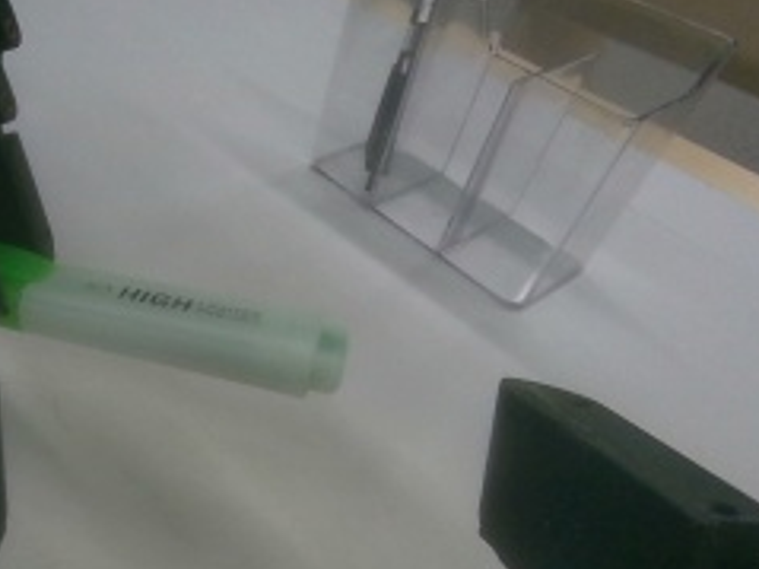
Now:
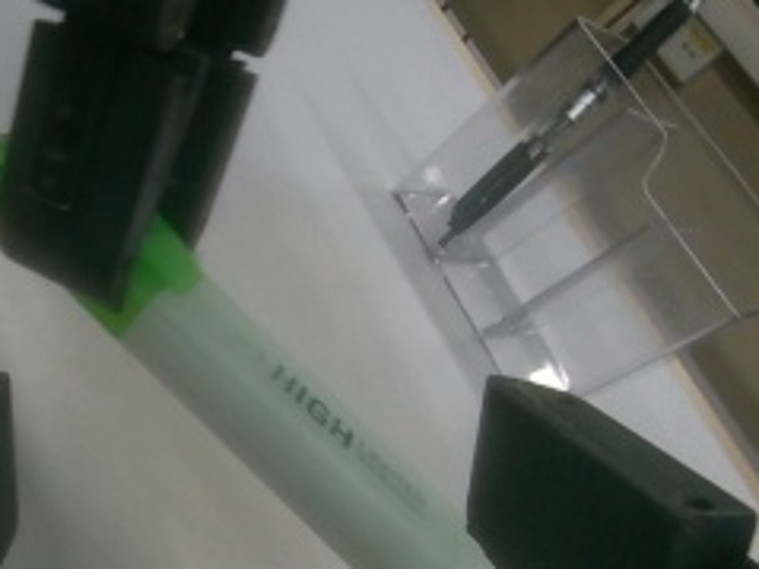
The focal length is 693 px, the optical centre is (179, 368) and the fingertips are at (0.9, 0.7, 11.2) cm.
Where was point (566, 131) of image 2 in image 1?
[425, 34]
